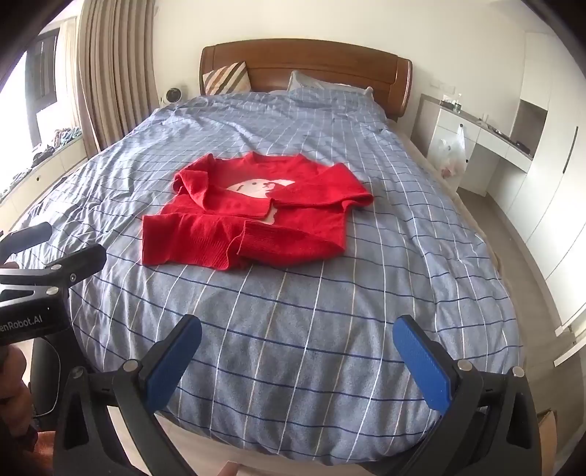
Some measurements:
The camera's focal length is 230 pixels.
Q: Of the two, the spot at (320, 146) and the spot at (318, 93), which is closest to the camera?
A: The spot at (320, 146).
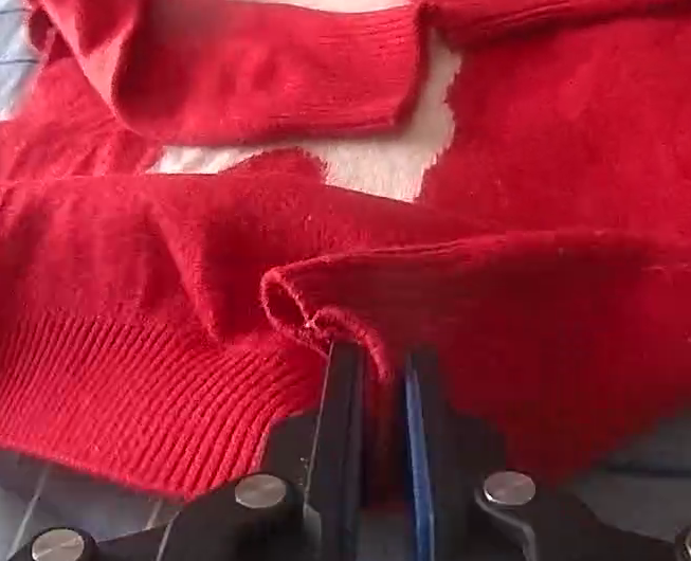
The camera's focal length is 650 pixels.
Q: Of the two, the spot at (62, 481) and the spot at (495, 438), which is closest to the camera?
A: The spot at (495, 438).
